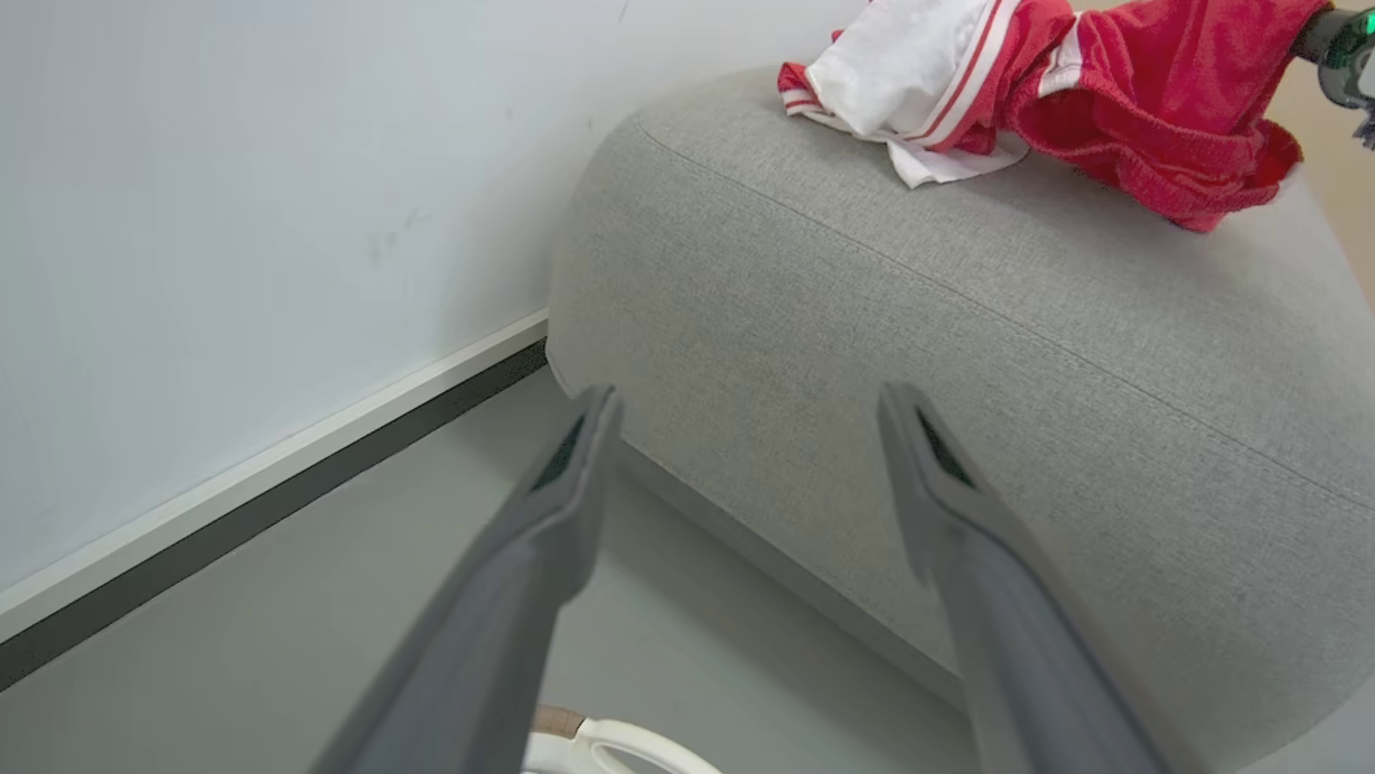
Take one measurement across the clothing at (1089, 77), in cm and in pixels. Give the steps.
Physical span: about 23.5 cm
Endpoints: (837, 38), (1265, 105)
Span in the image = sqrt((1265 - 837)^2 + (105 - 38)^2) = 433 px
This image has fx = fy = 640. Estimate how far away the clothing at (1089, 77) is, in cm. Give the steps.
Depth = focal length * physical span / span in the image = 640 * 23.5 / 433 = 34.7 cm
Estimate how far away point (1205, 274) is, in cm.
35.7
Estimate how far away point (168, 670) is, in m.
0.39
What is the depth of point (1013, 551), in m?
0.07
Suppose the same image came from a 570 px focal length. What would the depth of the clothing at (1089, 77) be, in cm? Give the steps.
Depth = focal length * physical span / span in the image = 570 * 23.5 / 433 = 30.9 cm
